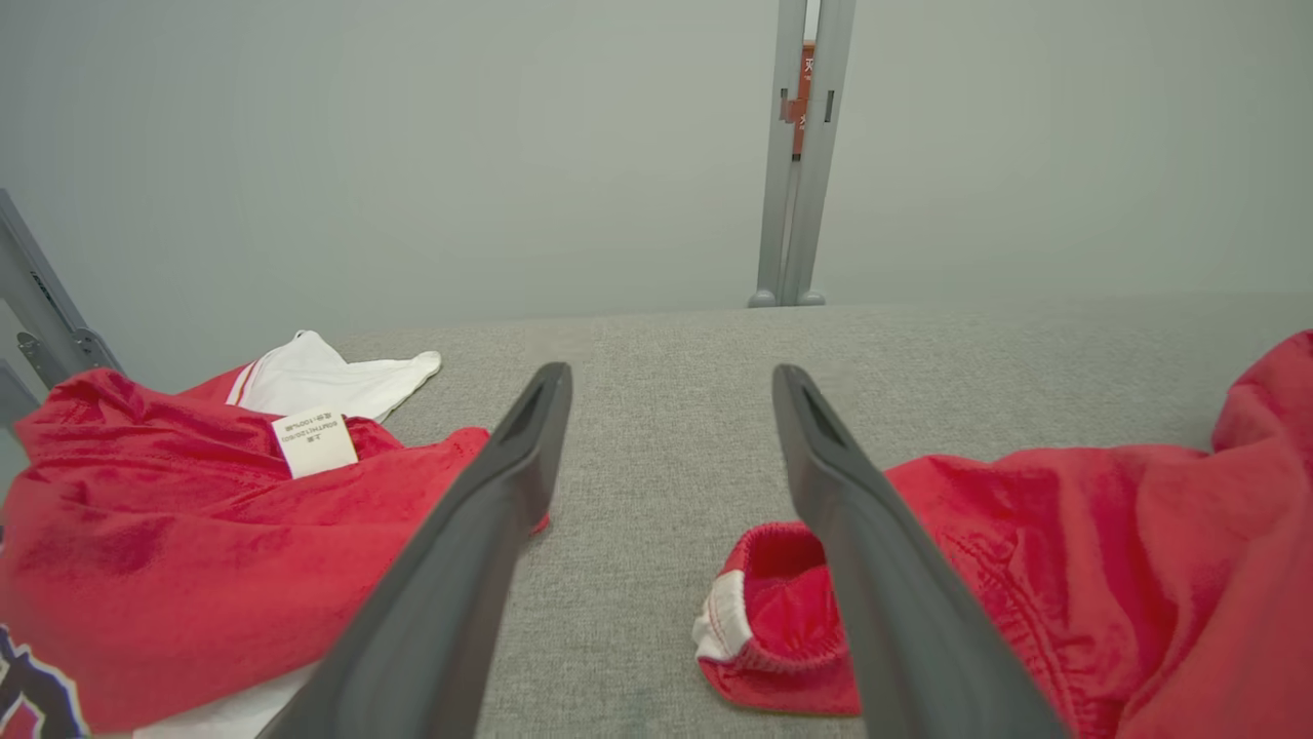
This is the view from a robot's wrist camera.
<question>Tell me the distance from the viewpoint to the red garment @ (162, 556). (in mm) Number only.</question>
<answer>161</answer>
